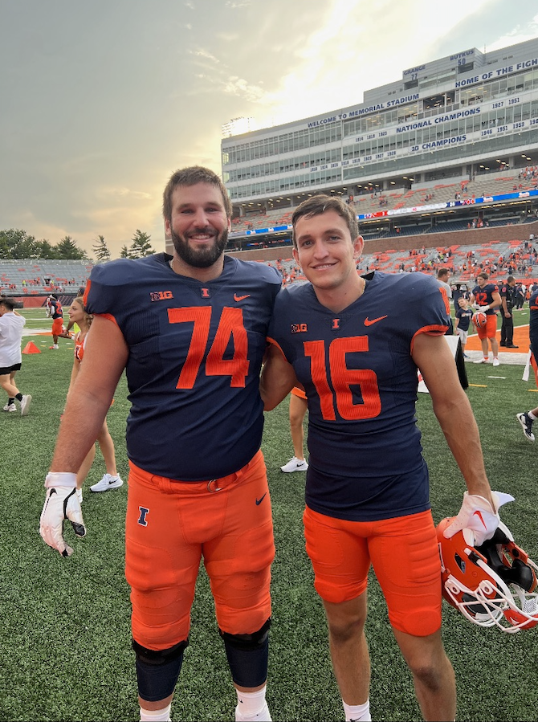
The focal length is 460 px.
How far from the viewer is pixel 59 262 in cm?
6109

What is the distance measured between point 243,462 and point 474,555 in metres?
0.94

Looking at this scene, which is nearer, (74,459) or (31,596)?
(74,459)

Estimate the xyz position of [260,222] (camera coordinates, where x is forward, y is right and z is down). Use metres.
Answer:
(64.69, -1.18, -19.27)

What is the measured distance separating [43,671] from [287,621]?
1298 millimetres

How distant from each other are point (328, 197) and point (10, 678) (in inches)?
108

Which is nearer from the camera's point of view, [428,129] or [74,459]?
[74,459]

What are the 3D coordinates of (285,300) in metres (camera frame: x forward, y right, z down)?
(2.05, 0.07, -0.27)

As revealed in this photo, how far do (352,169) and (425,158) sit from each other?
9344mm

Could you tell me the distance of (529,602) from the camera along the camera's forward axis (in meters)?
1.68

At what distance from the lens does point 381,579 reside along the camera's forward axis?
1796mm

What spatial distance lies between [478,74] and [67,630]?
67.6m

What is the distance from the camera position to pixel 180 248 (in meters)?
1.92

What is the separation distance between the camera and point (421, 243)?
47156mm

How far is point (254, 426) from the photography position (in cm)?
200

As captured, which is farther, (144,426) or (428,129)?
(428,129)

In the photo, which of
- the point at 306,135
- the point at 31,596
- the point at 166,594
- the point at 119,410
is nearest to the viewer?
the point at 166,594

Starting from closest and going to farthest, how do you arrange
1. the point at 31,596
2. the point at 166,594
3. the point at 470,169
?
the point at 166,594 < the point at 31,596 < the point at 470,169

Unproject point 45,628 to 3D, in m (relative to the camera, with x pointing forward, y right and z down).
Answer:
(2.65, -1.28, 1.53)

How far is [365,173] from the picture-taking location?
60.0 meters

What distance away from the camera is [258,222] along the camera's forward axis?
65.2m

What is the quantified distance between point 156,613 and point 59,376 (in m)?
10.1

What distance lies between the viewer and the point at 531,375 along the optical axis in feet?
30.4
